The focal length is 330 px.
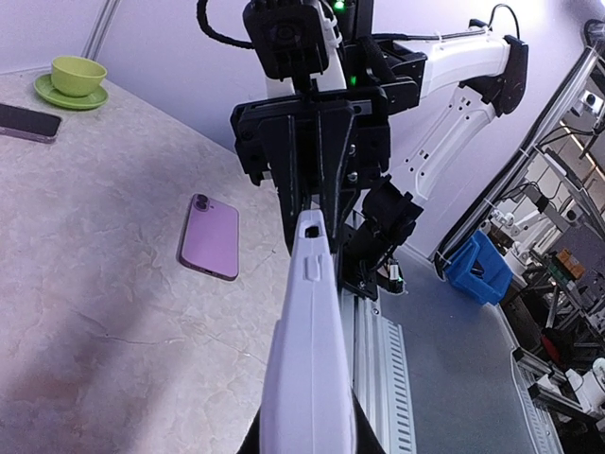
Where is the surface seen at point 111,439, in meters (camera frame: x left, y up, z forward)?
(0.131, -0.144, 0.169)

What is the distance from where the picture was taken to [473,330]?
2.009ft

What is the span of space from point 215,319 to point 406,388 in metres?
0.251

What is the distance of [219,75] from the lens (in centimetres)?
66.4

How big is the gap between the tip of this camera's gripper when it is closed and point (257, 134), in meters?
0.151

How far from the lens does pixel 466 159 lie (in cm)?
68.8

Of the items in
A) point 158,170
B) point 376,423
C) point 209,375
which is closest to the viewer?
point 209,375

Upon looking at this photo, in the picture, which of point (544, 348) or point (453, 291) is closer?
point (453, 291)

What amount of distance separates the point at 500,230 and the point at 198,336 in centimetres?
124.4

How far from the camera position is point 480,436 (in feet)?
1.177

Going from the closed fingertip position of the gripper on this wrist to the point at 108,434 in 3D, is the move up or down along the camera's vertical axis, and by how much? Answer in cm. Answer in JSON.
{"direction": "down", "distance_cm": 9.1}

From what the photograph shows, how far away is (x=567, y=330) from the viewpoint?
2.714 metres

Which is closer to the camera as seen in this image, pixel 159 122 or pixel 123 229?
pixel 123 229

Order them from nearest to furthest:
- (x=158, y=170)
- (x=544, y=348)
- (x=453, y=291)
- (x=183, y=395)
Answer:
(x=183, y=395), (x=158, y=170), (x=453, y=291), (x=544, y=348)

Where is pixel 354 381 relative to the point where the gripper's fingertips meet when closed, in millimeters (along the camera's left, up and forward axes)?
(-56, -120, 247)

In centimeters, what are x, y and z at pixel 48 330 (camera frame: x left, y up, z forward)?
(19.8, -8.0, 19.9)

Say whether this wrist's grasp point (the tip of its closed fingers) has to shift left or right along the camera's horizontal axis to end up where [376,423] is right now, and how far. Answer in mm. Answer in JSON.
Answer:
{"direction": "right", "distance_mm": 76}

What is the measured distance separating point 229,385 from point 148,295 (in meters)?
0.112

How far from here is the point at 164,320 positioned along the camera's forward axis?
0.913 ft

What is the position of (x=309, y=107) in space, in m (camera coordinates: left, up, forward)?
(-0.004, 0.071, 0.188)

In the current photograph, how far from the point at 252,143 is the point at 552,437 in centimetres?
73.8

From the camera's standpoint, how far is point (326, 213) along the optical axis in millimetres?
159

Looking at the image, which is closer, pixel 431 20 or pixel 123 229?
pixel 123 229

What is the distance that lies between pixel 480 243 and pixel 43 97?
3.464 ft

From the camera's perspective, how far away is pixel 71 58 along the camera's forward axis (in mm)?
464

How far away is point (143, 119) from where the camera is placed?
21.91 inches

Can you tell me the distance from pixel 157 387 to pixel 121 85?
747mm
